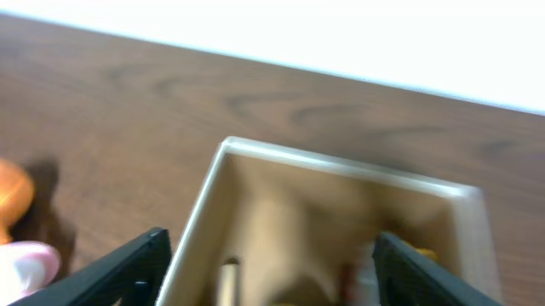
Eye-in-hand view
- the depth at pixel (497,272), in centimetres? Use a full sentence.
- Seen from the camera, pixel (497,272) lies at a depth of 26.1 centimetres.
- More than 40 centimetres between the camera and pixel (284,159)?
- No.
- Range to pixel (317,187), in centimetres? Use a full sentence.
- Relative to the camera, pixel (317,187) sits at a depth of 23.7 centimetres.
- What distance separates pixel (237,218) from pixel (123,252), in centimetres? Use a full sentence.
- The actual distance between pixel (237,218) and pixel (123,252) is close to 21.4 centimetres.
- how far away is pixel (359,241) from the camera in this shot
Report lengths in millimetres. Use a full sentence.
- From the viewpoint of this photo, pixel (359,241) is 274 millimetres away.
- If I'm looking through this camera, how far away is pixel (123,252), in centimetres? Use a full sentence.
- Pixel (123,252) lies at roughly 7.7 centimetres from the camera.
